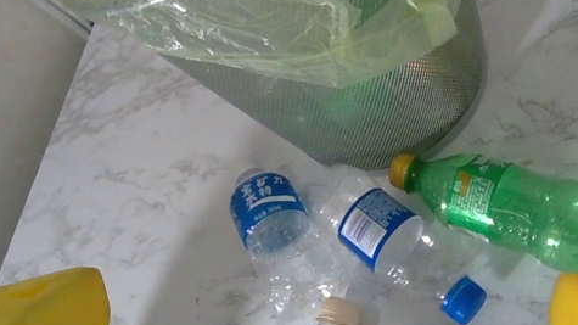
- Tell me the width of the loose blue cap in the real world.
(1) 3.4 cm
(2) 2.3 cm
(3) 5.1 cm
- 2
